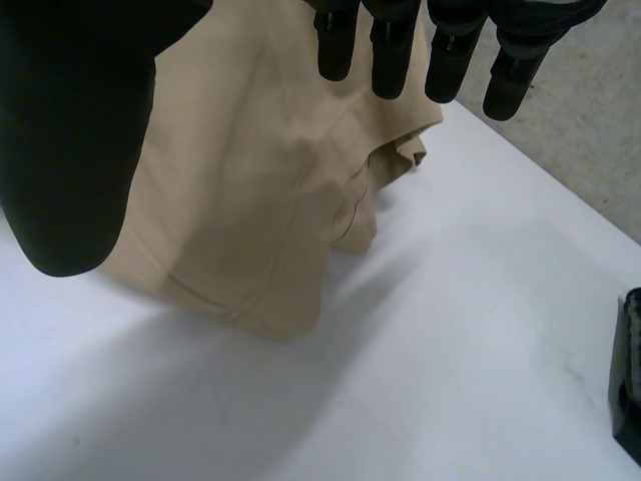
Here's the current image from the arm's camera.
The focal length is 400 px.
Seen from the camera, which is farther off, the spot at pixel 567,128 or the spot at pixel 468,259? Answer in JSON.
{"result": "spot at pixel 567,128"}
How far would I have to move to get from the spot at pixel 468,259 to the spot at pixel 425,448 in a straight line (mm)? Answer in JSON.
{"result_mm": 171}
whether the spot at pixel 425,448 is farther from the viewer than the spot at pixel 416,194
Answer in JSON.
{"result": false}
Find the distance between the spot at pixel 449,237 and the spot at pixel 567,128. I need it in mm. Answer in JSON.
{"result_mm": 370}
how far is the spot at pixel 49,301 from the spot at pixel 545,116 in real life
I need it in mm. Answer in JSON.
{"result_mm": 634}
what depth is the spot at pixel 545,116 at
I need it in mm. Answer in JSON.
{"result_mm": 569}
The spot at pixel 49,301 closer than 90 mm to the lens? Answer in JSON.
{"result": false}
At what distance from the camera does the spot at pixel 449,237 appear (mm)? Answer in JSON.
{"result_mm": 332}
